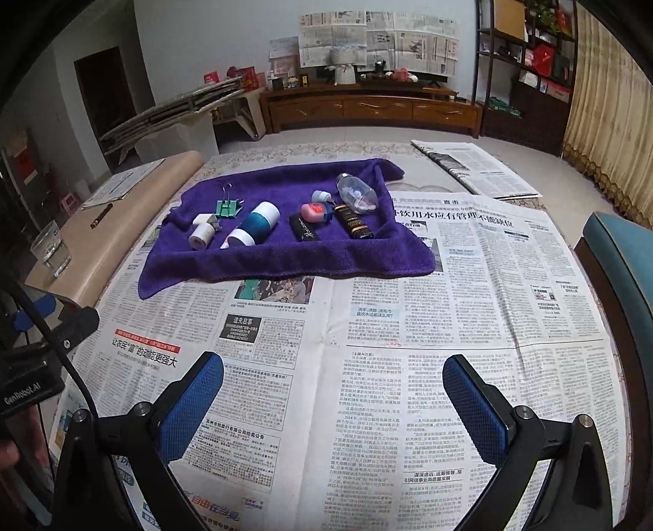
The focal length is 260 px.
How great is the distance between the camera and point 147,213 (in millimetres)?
435

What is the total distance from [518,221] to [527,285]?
5.77 inches

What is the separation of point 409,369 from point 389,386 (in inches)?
0.96

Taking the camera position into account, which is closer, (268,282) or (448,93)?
(268,282)

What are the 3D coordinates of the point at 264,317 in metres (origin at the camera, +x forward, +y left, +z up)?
(0.261, 0.065, -0.054)

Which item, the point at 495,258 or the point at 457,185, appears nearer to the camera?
the point at 495,258

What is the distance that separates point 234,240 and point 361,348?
0.19 m

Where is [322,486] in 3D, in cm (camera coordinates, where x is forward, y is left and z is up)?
(14.5, 0.4, -16.9)

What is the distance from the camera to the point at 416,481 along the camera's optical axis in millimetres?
138

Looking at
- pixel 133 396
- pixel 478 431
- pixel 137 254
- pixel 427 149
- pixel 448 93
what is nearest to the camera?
pixel 478 431

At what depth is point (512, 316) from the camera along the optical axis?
0.22 metres

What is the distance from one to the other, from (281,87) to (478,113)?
1.67m

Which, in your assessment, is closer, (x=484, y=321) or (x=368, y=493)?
(x=368, y=493)

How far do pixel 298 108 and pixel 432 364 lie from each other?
217.4 cm

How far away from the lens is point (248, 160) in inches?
22.45

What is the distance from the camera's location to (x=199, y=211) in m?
0.41

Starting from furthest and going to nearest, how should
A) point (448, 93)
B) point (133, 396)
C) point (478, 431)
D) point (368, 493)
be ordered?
1. point (448, 93)
2. point (133, 396)
3. point (368, 493)
4. point (478, 431)

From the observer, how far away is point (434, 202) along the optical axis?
14.68 inches

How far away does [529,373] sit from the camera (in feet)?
0.58

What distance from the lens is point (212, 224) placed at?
1.173 feet

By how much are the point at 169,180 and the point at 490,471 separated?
0.72m

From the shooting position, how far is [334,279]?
286 millimetres

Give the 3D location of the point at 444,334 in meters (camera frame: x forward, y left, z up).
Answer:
(0.226, -0.115, -0.066)
